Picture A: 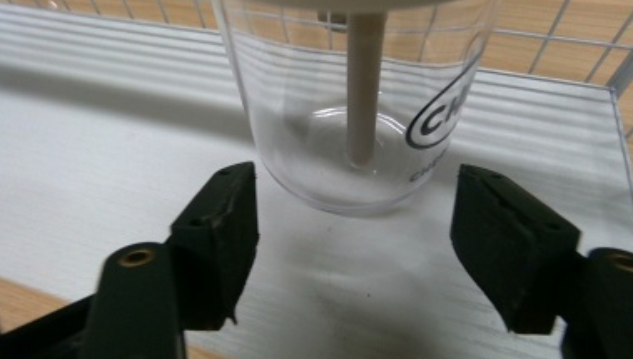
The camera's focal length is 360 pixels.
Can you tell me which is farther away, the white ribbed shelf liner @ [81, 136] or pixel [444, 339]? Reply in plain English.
Depth comparison of the white ribbed shelf liner @ [81, 136] and pixel [444, 339]: the farther is the white ribbed shelf liner @ [81, 136].
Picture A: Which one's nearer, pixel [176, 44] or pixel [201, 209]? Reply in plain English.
Between pixel [176, 44] and pixel [201, 209], the one closer to the camera is pixel [201, 209].
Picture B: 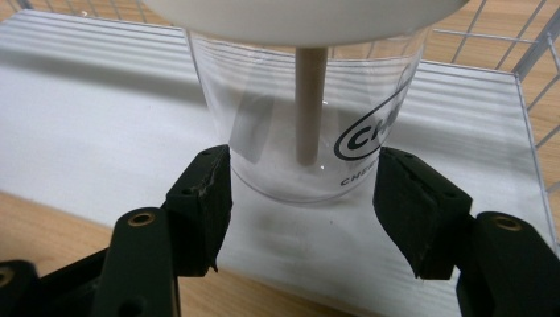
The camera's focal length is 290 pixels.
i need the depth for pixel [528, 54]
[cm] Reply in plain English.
Pixel [528, 54] lies at roughly 16.5 cm from the camera.
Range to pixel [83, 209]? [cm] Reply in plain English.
The distance from the camera to pixel [83, 209] is 13.4 cm.
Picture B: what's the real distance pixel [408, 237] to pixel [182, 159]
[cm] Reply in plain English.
Taking depth into account, pixel [408, 237] and pixel [182, 159] are 11.1 cm apart.
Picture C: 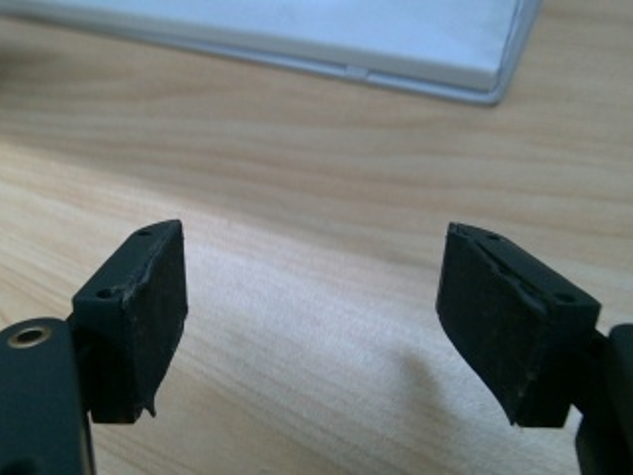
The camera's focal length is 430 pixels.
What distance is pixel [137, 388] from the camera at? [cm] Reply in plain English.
The distance between the lens and pixel [137, 388] is 6.9 cm.
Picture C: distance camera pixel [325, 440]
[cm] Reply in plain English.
From the lens, pixel [325, 440] is about 10.7 cm away.
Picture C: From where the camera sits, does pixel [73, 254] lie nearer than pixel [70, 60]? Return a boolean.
true
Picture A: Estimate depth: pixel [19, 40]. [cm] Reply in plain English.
Along the camera's viewing axis, pixel [19, 40] is 21.9 cm out.
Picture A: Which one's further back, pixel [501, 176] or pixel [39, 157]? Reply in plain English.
Comparing pixel [39, 157] and pixel [501, 176], the more distant object is pixel [39, 157].
